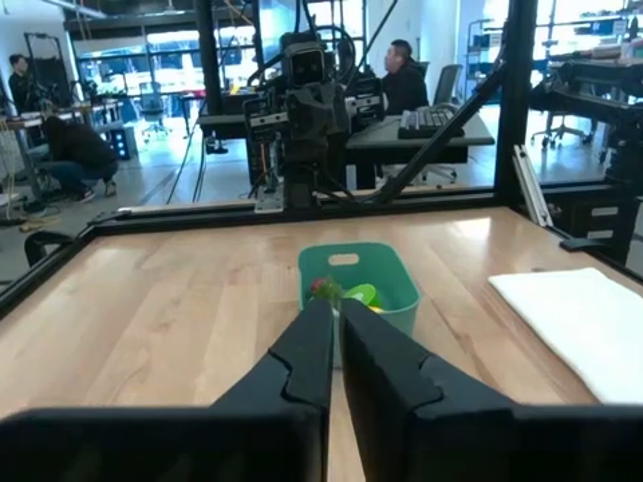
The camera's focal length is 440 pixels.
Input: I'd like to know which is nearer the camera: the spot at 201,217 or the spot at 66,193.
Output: The spot at 201,217.
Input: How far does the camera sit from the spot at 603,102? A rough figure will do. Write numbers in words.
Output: Eighty-two centimetres.
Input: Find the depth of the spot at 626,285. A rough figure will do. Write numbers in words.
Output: Forty-eight centimetres.
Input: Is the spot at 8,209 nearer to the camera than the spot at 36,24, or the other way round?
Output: The spot at 8,209.
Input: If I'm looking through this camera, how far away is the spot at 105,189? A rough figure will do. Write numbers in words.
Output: Three hundred eighty-three centimetres.
